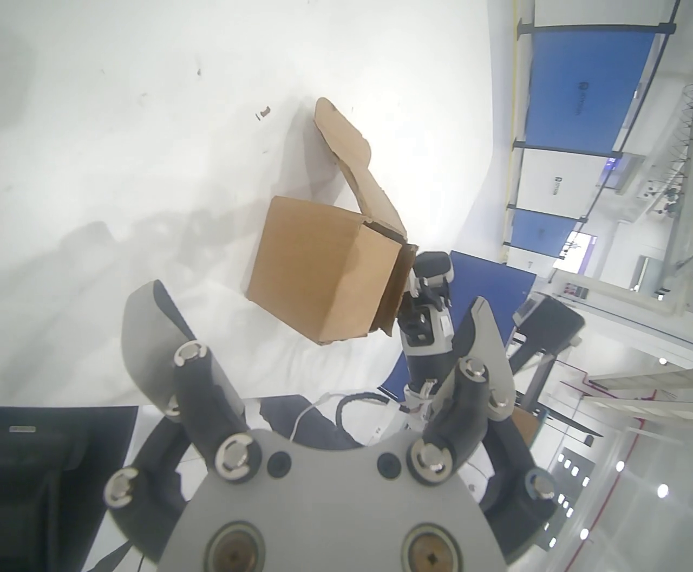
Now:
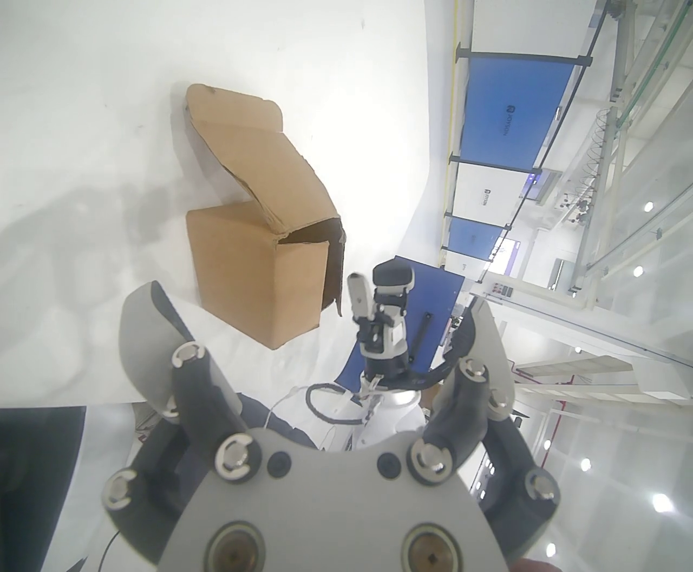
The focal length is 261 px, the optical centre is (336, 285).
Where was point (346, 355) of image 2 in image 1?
[394, 358]
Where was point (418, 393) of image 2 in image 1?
hidden
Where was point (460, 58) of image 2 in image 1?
[522, 34]
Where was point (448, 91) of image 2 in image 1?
[510, 71]
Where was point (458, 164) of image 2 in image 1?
[523, 151]
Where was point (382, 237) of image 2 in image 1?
[437, 230]
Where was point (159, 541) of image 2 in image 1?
on the gripper
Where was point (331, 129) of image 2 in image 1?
[378, 103]
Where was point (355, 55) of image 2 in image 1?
[405, 16]
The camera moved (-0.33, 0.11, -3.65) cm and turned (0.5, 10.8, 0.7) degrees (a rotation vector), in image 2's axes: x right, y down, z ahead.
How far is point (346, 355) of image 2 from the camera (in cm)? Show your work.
Same point in image 1: (394, 358)
Lens distortion: small
Without the rotation = (394, 358) rotated by (-0.5, -10.8, -0.7) degrees = (345, 358)
Shift in y = 358 - 355 = 3 px, too small to triangulate
Estimated depth ≈ 61.6 cm
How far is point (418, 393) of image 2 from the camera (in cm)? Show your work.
Same point in image 1: hidden, so can't triangulate
Estimated depth ≈ 33.0 cm
